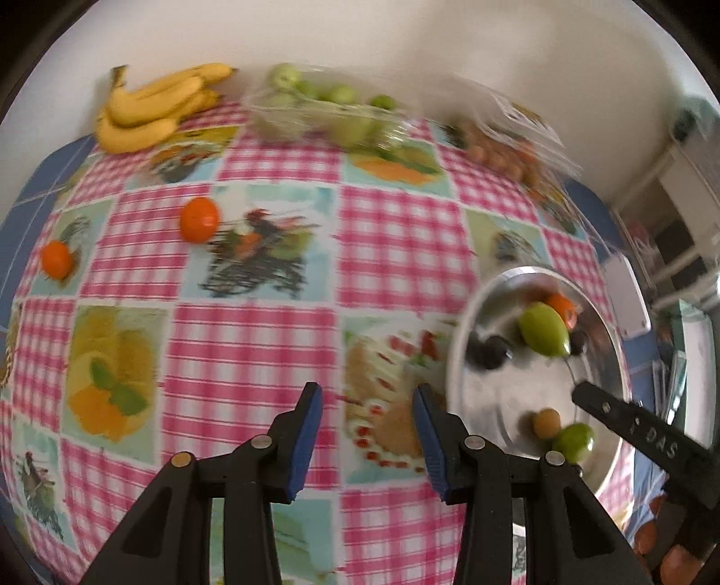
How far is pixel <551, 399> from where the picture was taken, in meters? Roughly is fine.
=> 0.20 m
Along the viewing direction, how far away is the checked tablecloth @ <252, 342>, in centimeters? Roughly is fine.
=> 18 cm
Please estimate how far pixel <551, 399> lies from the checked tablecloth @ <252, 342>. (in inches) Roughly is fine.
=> 10 in
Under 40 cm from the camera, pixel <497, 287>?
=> Yes
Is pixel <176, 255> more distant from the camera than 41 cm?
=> No
